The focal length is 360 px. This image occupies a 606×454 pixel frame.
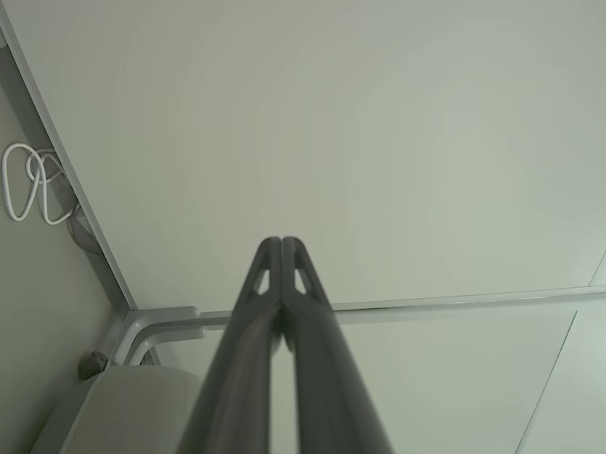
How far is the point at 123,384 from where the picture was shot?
0.645m

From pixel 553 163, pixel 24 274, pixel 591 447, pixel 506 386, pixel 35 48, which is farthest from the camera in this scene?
pixel 591 447

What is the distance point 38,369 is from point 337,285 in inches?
25.65

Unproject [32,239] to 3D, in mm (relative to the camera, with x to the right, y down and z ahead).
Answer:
(-533, 25, 669)

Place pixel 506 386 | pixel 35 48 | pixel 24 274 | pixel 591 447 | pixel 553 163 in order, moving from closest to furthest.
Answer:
1. pixel 35 48
2. pixel 24 274
3. pixel 553 163
4. pixel 506 386
5. pixel 591 447

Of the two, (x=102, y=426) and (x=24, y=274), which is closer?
(x=102, y=426)

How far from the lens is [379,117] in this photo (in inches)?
25.61

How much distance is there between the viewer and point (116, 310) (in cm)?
95.4

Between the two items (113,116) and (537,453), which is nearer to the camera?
(113,116)

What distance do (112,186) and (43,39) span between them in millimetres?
282

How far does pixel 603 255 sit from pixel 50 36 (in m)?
1.218

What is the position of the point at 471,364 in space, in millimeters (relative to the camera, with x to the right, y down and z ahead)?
(474, 388, 1010)

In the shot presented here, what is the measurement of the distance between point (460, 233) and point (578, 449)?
113.0cm

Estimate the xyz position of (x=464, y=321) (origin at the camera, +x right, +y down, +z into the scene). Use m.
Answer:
(0.411, 0.242, 0.917)

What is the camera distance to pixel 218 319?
94.0cm

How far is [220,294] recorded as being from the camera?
2.922 ft

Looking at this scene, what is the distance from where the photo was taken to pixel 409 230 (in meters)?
0.792

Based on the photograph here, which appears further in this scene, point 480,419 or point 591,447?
point 591,447

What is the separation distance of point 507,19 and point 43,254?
0.952m

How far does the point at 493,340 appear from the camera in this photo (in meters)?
0.956

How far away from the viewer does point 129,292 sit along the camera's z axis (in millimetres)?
884

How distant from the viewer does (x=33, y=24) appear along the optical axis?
54.5 cm

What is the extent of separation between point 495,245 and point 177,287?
0.760m
